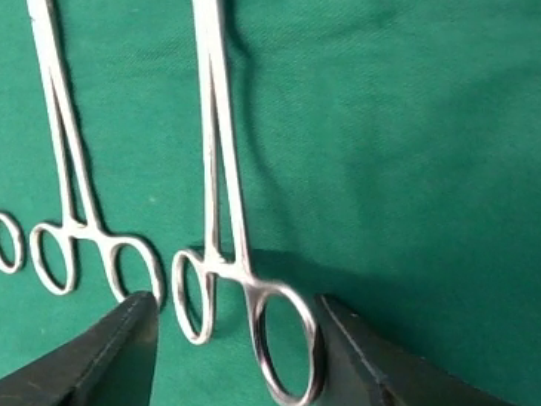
The point at (529, 283) lies at roughly 118 millimeters from the camera.
The direct distance between the point at (529, 283) and the point at (343, 145) works out to 48 millimeters.
By my estimate, the point at (74, 317) is 215 millimeters from the camera.
The estimated depth of the point at (338, 86) from the camera is 130 millimeters.
